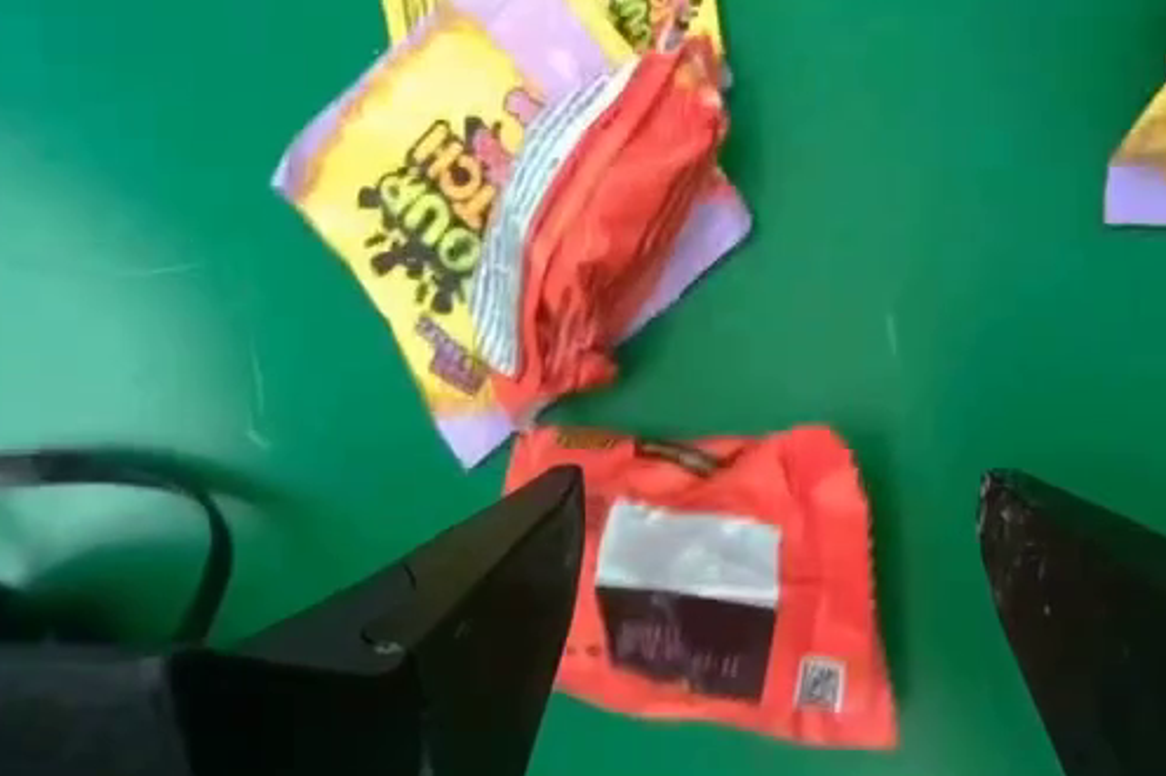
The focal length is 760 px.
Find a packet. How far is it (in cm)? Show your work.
Pixel: (722, 631)
Edge pixels: (700, 444), (702, 721)
Apparent size = sqrt((702 - 700)^2 + (721 - 444)^2) = 277 px
Actual size ≈ 4.5 cm
Distance from the camera = focal length * actual size / apparent size = 760 * 4.5 / 277 = 12.3 cm
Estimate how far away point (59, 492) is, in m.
0.21
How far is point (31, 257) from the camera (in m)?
0.23
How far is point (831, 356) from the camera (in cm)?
13.8
